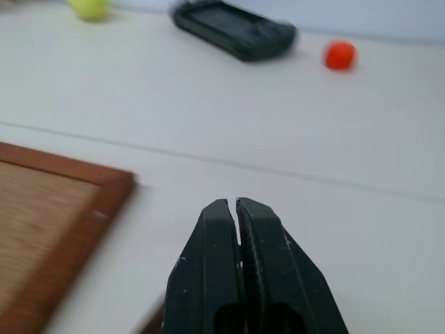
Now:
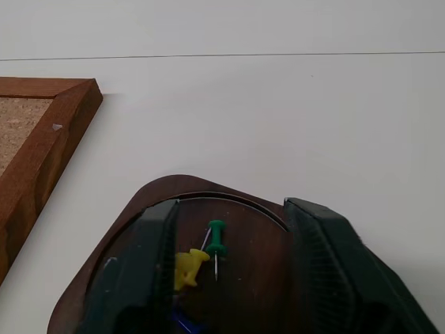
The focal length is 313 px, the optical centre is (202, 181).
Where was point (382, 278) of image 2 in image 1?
on the gripper
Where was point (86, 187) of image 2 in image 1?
[117, 278]
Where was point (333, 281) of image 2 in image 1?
on the gripper
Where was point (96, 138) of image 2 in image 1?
[131, 229]
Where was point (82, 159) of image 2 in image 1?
[116, 249]
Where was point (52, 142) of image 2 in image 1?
[94, 231]
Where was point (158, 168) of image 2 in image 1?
hidden
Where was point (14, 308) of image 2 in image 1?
out of view
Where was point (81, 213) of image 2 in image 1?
[109, 304]
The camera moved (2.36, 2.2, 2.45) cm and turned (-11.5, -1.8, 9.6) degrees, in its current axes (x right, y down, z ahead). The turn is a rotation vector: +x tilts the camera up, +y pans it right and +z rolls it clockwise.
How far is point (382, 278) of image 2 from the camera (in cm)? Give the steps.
In image 1: it moves with the camera, so can't triangulate
Depth ≈ 6.2 cm
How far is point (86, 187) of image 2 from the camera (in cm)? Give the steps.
In image 1: (117, 278)
Lens distortion: small
Corrected for the turn = (117, 278) rotated by (11.5, 1.8, -9.6) degrees = (142, 223)
Shift in x = 142 − 86 = 56 px
Pixels from centre = 142 − 202 = -60 px
Depth = (focal length × move right − pixels from centre × move ahead) / shift = (313 × 2.36 − (-60) × 2.45) / 56 = (738.68 − (-147)) / 56 = 885.68 / 56 = 15.8 cm
